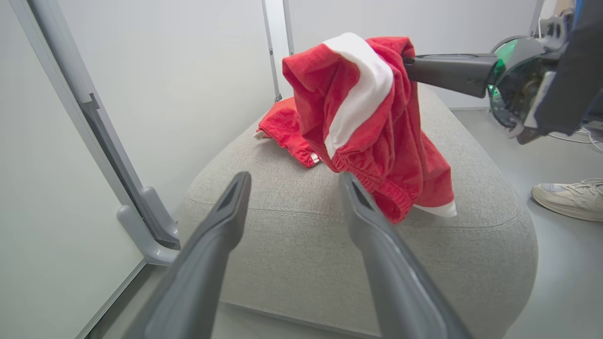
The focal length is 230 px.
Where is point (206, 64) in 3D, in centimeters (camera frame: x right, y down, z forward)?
(-36.0, -37.0, 86.0)

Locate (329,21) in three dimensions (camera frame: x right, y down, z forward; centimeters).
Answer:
(15.6, -80.6, 130.8)

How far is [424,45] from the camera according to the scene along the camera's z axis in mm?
1230

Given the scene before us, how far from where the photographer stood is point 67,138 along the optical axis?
44.6 centimetres

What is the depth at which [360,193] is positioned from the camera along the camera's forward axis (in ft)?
0.282

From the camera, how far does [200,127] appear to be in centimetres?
84.4

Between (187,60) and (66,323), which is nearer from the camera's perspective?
(66,323)

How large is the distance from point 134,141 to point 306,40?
116.6cm

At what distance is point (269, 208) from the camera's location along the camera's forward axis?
34.4cm

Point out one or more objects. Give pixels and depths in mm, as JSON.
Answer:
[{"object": "cushion", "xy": [292, 226], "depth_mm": 326}, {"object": "metal frame leg", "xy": [142, 212], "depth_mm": 625}]

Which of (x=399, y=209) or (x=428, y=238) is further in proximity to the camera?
(x=428, y=238)

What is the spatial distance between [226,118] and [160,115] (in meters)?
0.351

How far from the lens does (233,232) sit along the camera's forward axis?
0.273 feet

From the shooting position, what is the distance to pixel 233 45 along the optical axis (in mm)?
1043

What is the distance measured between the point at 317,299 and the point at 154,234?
1.801 ft

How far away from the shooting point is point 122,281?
0.562 m

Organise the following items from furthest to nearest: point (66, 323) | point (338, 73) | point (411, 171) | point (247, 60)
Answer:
1. point (247, 60)
2. point (66, 323)
3. point (411, 171)
4. point (338, 73)

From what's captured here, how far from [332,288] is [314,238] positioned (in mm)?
87
